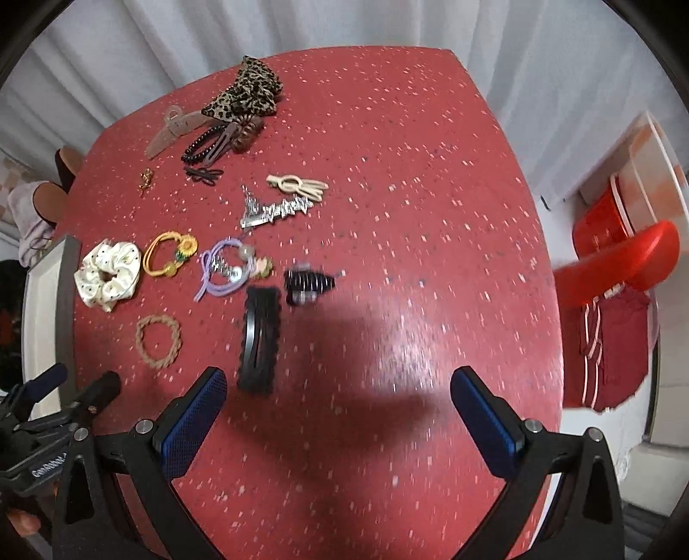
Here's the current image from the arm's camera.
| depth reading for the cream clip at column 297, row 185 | 22 centimeters. |
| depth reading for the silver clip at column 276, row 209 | 21 centimeters. |
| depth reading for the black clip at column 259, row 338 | 19 centimeters. |
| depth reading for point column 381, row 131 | 24 centimeters. |
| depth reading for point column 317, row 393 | 18 centimeters. |
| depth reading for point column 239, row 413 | 18 centimeters. |
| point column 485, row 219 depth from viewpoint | 21 centimeters. |
